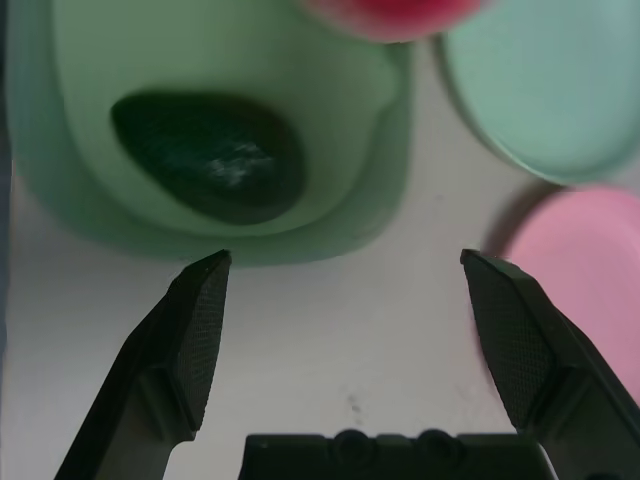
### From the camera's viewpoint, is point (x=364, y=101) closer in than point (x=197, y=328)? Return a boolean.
false

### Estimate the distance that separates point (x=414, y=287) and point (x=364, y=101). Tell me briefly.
That's roughly 4.6 inches.

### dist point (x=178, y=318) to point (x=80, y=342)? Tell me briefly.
Somewhere around 5.5 inches.

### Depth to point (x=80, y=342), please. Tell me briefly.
Roughly 7.7 inches from the viewpoint.

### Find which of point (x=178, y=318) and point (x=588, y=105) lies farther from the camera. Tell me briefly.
Point (x=588, y=105) lies farther out.

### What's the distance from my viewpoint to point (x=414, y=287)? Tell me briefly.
Roughly 9.5 inches from the viewpoint.

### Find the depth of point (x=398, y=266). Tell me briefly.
Close to 9.4 inches.

